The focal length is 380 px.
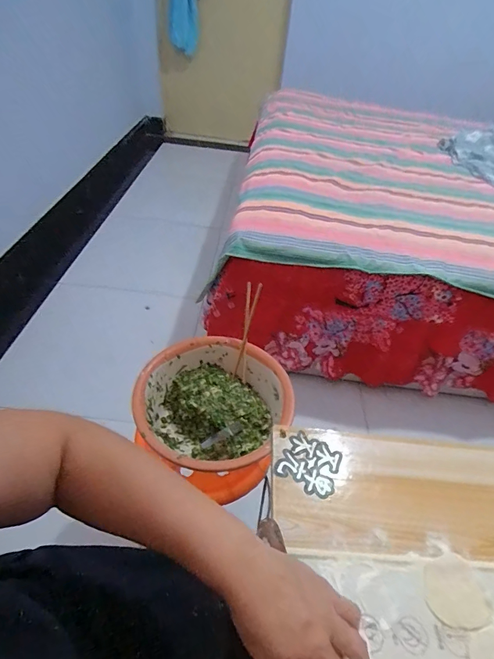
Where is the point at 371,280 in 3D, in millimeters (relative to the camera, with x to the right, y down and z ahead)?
(328, -129, 990)

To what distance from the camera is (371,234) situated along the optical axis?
3.385 feet

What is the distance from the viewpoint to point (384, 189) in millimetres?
1297

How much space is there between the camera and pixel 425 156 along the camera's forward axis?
5.255 feet

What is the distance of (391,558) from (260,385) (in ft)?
1.39

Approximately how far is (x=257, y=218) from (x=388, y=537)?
32.03 inches

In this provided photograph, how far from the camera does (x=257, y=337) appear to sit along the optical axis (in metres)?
1.12

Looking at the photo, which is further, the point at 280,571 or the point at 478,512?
the point at 478,512

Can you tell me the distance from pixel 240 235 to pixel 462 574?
821 mm

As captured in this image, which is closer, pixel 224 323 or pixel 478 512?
pixel 478 512

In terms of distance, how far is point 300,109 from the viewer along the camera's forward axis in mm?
1824

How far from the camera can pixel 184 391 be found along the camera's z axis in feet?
2.47

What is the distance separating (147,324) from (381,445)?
45.31 inches

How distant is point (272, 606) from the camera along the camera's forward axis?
29.4cm

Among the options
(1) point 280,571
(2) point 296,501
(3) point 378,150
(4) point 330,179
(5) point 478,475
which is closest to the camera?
(1) point 280,571

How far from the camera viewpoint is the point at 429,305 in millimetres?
1024

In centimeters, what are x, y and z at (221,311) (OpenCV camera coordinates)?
(-7.2, -5.2, 106.9)

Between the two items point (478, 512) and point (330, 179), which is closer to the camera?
point (478, 512)

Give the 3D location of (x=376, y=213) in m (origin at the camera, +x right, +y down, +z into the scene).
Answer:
(0.387, -0.346, 1.121)

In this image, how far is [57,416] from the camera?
1.148ft

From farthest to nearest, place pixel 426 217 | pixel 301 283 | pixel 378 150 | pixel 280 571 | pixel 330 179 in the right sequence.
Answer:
pixel 378 150, pixel 330 179, pixel 426 217, pixel 301 283, pixel 280 571

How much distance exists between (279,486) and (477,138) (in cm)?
176.0

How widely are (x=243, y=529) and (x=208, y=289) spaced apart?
0.82 metres
